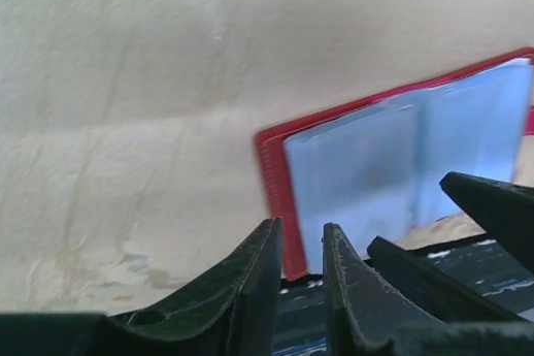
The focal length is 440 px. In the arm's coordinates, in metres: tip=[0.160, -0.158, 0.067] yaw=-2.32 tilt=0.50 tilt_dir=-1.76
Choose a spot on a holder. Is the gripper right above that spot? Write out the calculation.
Holder: pixel (271, 164)
Where the gripper would land: (248, 140)
Gap right in the picture ≈ 0.009 m
Gap up in the picture ≈ -0.014 m
Picture right, in the arm's axes = (cos(yaw), sin(yaw)) = (cos(-2.32), sin(-2.32)) = (-0.681, -0.732)
Picture up, in the arm's axes = (-sin(yaw), cos(yaw)) = (0.732, -0.681)
Move = gap right × picture right + gap up × picture up = 0.009 × (-0.681, -0.732) + (-0.014) × (0.732, -0.681) = (-0.016, 0.003) m
Goal = tip + move = (0.160, -0.158) + (-0.016, 0.003) = (0.144, -0.155) m
Length of the move = √((-0.016)² + 0.003²) = 0.016 m
Lined up (within 0.02 m)? 0.016 < 0.02, so yes
